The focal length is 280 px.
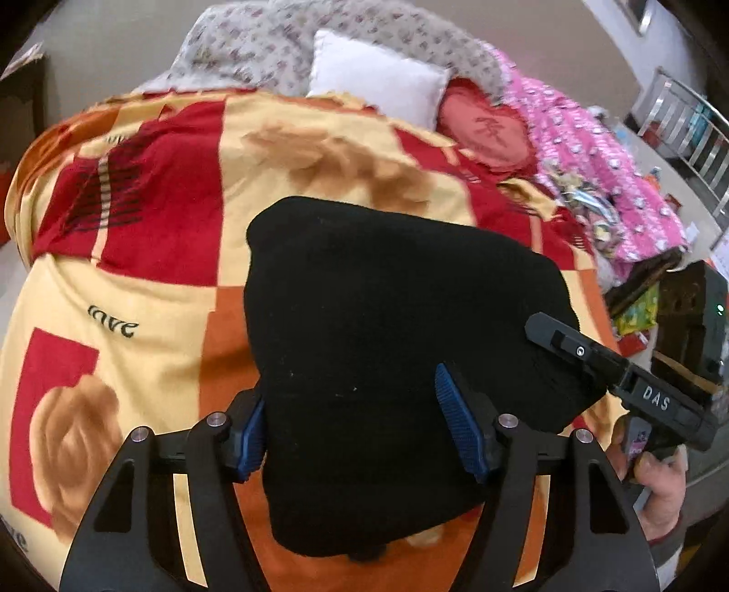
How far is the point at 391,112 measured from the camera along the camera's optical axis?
594mm

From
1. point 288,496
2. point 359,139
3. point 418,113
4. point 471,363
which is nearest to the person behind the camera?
point 288,496

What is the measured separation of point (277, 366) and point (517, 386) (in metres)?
0.120

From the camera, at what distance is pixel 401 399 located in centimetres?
10.7

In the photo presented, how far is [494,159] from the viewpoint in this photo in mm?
716

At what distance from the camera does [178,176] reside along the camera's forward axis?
0.192 m

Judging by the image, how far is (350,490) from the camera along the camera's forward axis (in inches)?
3.40

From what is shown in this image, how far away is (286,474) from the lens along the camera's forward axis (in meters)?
0.084

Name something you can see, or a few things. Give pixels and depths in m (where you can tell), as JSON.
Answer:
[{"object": "patterned blanket", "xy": [151, 254], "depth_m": 0.182}, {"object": "floral quilt", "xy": [283, 41]}, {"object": "black pants", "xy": [387, 345], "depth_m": 0.114}, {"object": "red heart cushion", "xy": [492, 127], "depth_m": 0.698}, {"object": "white pillow", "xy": [377, 77], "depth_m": 0.555}]

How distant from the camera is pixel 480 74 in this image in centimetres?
67.7

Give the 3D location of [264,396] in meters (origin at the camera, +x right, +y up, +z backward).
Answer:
(-0.035, -0.035, -0.093)

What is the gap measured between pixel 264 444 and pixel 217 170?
220 millimetres

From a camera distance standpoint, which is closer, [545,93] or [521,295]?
[521,295]

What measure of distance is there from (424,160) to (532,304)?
0.309 meters

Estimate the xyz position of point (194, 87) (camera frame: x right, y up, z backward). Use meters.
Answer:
(-0.415, 0.526, -0.458)

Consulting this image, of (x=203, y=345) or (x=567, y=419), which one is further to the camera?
(x=203, y=345)

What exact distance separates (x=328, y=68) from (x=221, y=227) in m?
0.607

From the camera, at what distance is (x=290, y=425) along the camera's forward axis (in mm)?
90
